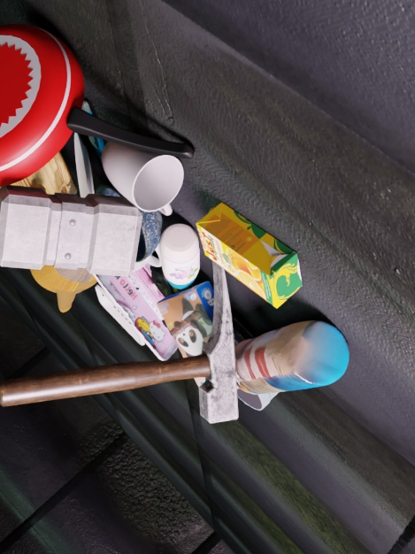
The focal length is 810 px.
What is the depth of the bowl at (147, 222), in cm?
107.6
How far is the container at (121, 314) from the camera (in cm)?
152.5
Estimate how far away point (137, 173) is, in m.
0.93
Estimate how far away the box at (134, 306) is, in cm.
129.3
